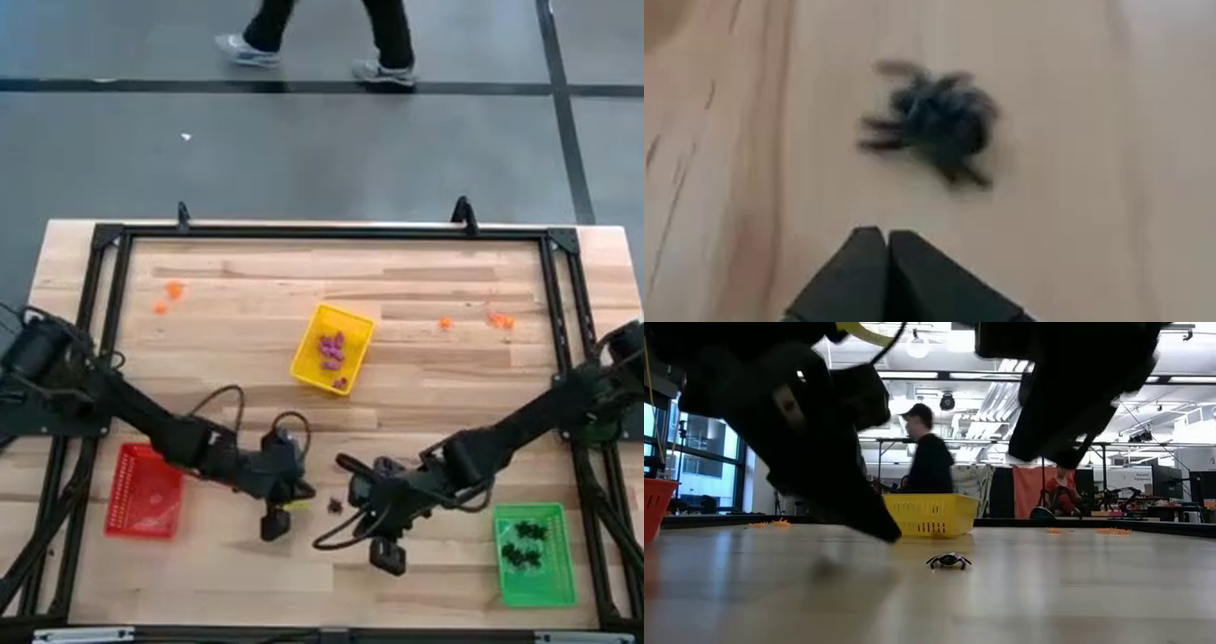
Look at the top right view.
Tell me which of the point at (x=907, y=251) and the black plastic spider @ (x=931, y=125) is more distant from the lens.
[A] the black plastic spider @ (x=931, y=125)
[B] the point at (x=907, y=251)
[A] the black plastic spider @ (x=931, y=125)
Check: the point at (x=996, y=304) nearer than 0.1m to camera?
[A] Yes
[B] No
[A] Yes
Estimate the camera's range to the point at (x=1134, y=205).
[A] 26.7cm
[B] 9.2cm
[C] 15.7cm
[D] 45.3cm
[C] 15.7cm
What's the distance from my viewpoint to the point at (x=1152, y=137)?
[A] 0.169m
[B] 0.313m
[A] 0.169m
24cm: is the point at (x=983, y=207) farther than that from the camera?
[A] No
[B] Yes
[A] No
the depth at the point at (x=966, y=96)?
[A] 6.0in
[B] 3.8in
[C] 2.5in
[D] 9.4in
[A] 6.0in
